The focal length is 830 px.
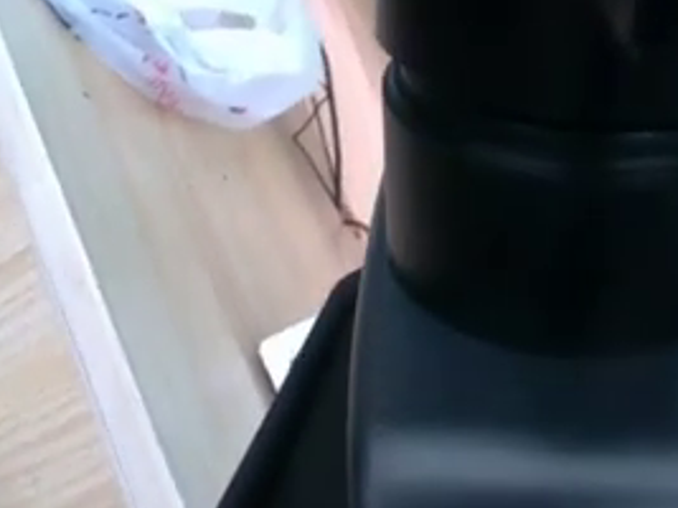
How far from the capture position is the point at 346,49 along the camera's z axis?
916 millimetres

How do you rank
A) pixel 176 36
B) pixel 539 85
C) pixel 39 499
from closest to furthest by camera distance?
pixel 539 85
pixel 39 499
pixel 176 36

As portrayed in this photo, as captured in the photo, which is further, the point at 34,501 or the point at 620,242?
the point at 34,501

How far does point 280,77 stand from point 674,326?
19.74 inches

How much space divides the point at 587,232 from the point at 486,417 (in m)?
0.017

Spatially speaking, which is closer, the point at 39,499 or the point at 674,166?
the point at 674,166

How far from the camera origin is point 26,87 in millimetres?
409

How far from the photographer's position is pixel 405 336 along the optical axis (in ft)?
0.242

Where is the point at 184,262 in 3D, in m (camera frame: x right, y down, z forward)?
(-0.076, 0.005, 0.447)

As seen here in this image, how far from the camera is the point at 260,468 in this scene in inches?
3.44

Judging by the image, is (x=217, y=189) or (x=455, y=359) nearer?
(x=455, y=359)

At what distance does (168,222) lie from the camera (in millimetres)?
459

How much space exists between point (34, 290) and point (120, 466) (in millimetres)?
85

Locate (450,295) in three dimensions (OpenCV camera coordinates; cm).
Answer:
(1.0, 0.4, 7.2)

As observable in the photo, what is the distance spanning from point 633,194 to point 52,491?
32.9 centimetres

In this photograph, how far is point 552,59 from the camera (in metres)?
0.060

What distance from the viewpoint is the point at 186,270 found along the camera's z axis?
17.56 inches

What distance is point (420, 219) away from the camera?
73 mm

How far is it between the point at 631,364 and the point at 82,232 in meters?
0.339

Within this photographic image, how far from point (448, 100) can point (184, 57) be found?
0.439m

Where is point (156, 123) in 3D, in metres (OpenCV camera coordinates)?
(-0.103, -0.074, 0.517)

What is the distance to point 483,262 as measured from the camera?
0.226 ft

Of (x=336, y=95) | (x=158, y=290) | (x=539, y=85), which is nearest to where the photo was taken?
(x=539, y=85)
